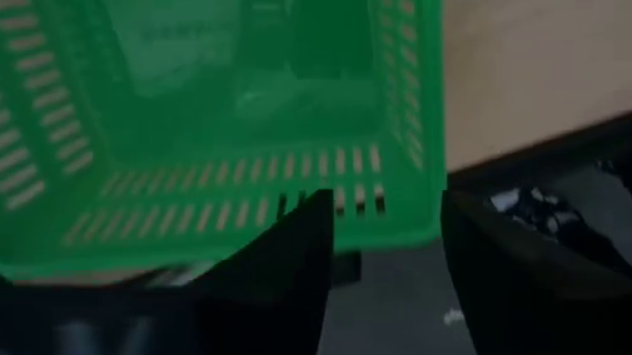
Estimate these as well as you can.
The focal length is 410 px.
**Question:** Along the gripper's axis, how far is the loose green basket at (190, 85) ahead of the jaws?
**Answer:** 7.2 cm

**Question:** Which side would I find the loose green basket at (190, 85) on relative to my fingers, left or right?
**Answer:** left

